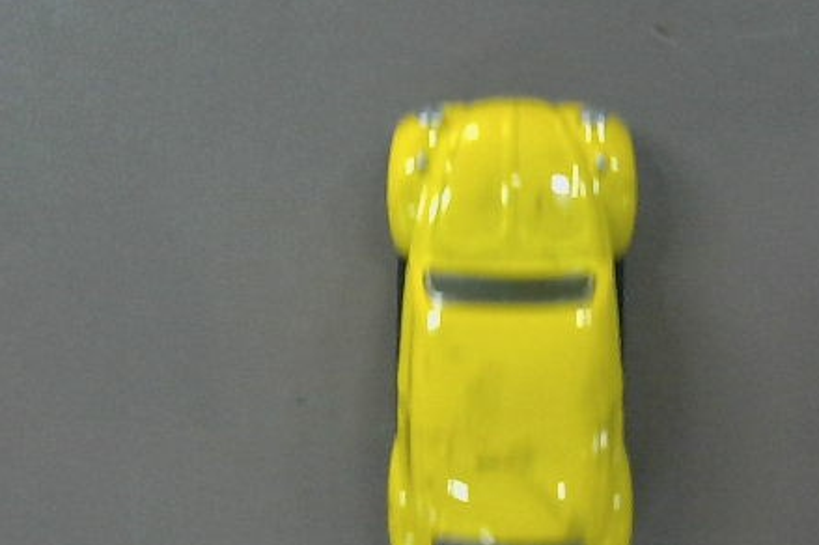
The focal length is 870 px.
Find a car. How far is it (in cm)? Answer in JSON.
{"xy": [512, 191], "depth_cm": 15.6}
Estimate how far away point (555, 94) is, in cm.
18.5
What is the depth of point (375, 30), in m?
0.189
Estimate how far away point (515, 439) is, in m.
0.149
